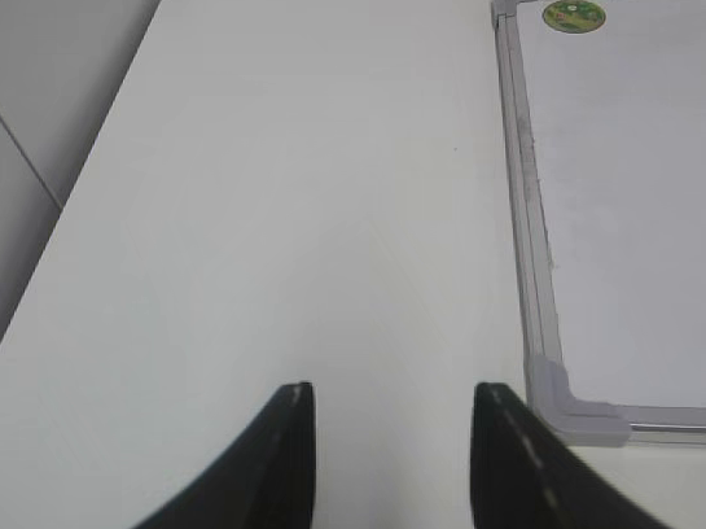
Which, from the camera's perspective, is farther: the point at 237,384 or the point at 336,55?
the point at 336,55

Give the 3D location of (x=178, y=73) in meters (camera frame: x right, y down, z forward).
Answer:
(-0.154, -0.169, 0.569)

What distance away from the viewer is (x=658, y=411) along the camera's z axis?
0.336m

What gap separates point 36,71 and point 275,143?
7.23 inches

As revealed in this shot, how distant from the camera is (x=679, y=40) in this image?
1.815 ft

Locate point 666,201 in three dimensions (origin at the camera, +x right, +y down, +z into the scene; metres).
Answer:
(0.216, -0.043, 0.434)

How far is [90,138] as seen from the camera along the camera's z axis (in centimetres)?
56.0

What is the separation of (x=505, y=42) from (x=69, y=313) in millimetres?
419

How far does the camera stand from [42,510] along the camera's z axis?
325mm

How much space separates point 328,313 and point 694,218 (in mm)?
254

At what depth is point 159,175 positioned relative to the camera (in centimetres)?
48.2

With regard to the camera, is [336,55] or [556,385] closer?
[556,385]

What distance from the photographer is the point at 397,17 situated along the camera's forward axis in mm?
615

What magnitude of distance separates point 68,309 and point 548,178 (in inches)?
13.16

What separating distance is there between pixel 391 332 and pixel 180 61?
348mm

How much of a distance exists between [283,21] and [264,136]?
17.5 cm

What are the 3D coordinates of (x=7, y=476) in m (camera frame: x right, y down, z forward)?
(-0.178, 0.109, 0.337)

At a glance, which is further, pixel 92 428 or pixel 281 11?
pixel 281 11

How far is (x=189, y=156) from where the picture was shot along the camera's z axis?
0.495 m

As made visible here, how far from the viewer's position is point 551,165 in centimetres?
46.3

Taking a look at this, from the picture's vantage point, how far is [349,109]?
1.727ft
